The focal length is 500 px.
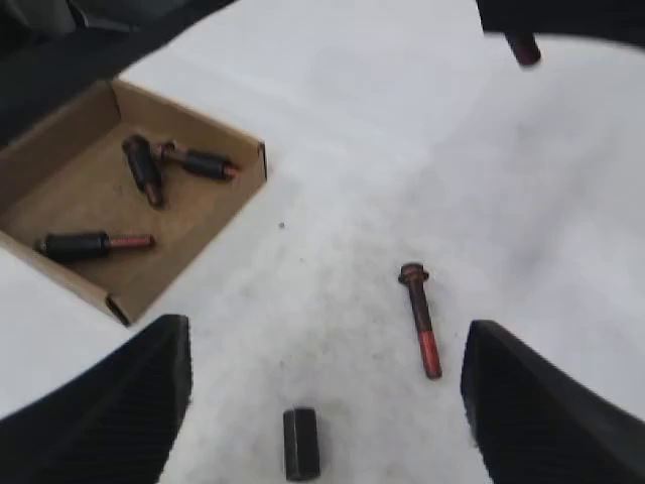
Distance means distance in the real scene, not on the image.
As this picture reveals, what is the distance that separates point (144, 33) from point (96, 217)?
23.8 cm

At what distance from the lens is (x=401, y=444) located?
10.50 inches

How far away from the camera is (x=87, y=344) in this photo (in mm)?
302

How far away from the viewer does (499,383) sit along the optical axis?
9.9 centimetres

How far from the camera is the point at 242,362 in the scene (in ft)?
0.965

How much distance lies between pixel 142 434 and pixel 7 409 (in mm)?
244

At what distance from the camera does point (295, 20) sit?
1.707ft

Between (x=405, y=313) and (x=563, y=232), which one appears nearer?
(x=405, y=313)

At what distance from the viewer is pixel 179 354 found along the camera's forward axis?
10.9 cm

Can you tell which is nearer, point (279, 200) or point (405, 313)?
point (405, 313)

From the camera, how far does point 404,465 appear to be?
0.260 meters

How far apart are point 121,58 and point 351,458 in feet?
1.352

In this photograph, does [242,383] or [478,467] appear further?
[242,383]

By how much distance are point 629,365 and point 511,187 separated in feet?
0.468

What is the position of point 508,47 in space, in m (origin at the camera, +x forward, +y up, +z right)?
(0.484, 0.167, 0.179)

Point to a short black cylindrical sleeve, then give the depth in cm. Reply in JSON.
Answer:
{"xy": [300, 457], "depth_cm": 24.9}

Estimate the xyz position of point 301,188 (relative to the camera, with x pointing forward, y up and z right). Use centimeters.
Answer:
(37.8, 2.5, -1.6)

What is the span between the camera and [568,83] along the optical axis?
450 millimetres
